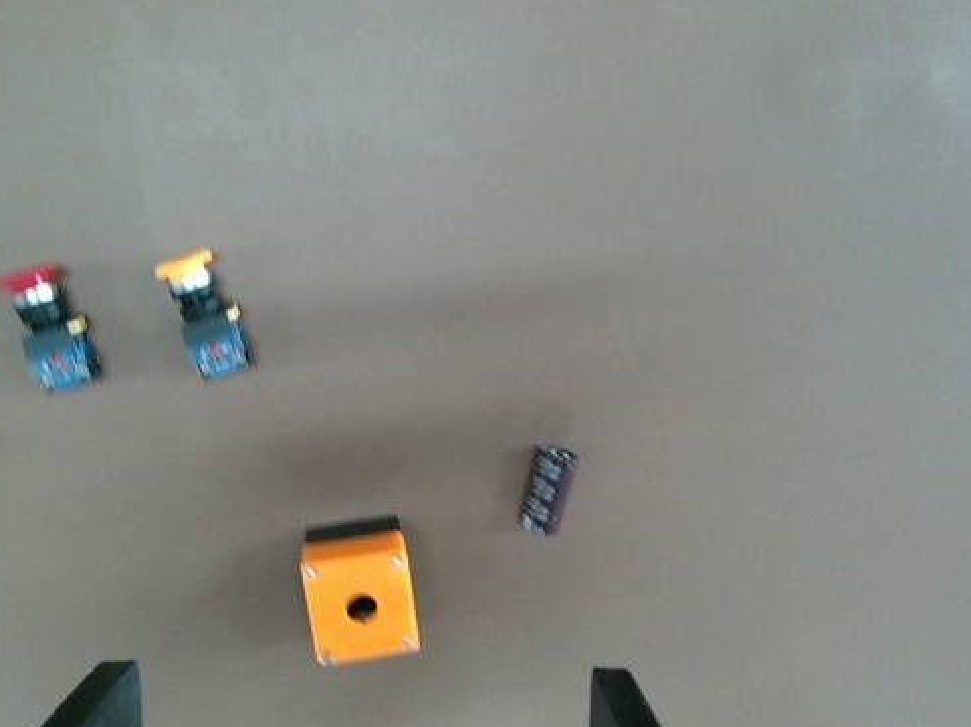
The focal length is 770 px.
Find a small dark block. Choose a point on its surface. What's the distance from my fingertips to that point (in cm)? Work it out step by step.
Where the fingertips would meet: at (372, 686), depth ≈ 16.4 cm
Small dark block: at (549, 488), depth ≈ 55.9 cm
Forward = object depth - fingertip depth = 55.9 - 16.4 = 39.5 cm
Right of the fingertips ≈ 10.3 cm
Down from the fingertips ≈ -0.1 cm
Total distance = √(forward² + right² + down²) = √(39.5² + 10.3² + (-0.1)²) = 40.8 cm
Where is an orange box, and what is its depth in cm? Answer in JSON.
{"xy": [361, 597], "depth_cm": 54.0}
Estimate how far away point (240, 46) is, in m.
0.479
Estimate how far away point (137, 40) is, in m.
0.472
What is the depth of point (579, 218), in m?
0.532
